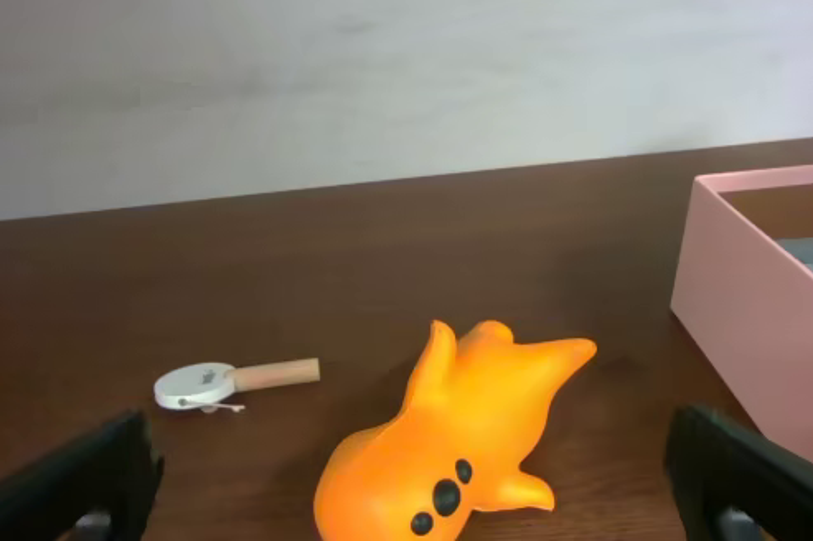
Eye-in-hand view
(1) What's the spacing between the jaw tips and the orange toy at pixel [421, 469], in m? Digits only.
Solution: 0.130
